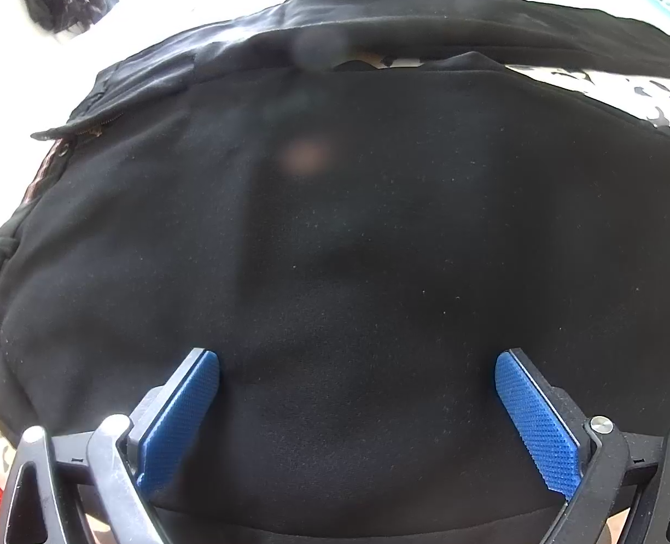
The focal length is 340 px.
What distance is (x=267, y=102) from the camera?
17.1 cm

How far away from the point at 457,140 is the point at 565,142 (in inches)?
2.28

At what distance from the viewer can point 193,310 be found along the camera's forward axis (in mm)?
132

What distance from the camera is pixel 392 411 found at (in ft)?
0.348

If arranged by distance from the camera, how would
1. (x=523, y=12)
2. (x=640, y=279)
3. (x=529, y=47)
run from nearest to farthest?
(x=640, y=279), (x=529, y=47), (x=523, y=12)

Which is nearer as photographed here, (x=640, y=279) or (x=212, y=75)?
(x=640, y=279)

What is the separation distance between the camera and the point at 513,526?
79 millimetres

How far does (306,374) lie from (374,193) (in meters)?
0.077

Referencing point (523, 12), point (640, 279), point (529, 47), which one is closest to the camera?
point (640, 279)

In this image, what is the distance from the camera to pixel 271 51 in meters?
0.176

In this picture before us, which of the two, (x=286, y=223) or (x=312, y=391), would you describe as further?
(x=286, y=223)

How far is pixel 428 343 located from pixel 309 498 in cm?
6.9

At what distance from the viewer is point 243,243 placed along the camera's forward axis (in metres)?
0.137

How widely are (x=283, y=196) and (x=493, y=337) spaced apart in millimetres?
103

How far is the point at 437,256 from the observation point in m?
0.123

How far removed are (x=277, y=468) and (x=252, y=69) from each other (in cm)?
21.7

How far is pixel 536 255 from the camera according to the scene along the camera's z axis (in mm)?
116

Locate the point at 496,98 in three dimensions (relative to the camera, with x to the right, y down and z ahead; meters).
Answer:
(0.082, -0.088, 0.142)

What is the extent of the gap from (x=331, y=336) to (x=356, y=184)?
65 mm

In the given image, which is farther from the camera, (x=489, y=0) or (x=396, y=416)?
(x=489, y=0)

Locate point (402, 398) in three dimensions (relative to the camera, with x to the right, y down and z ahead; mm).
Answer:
(22, 43, 107)

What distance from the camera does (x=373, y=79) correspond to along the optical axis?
16.2 cm

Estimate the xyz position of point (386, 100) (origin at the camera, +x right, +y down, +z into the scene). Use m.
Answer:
(0.026, -0.087, 0.155)
